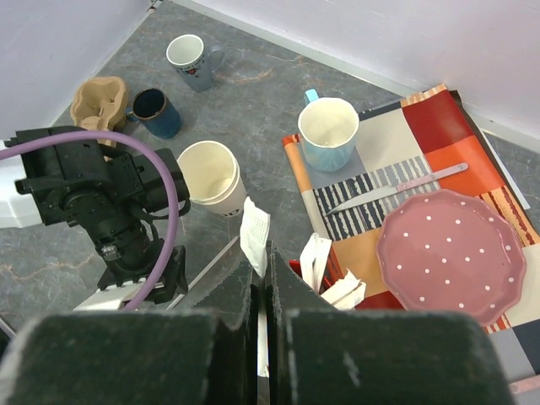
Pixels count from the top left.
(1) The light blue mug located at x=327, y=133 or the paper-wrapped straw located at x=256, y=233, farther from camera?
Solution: the light blue mug
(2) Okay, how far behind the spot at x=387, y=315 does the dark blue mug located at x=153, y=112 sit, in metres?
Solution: 0.569 m
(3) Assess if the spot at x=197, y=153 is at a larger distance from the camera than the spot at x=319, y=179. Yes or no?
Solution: no
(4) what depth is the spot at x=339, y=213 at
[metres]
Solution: 0.526 m
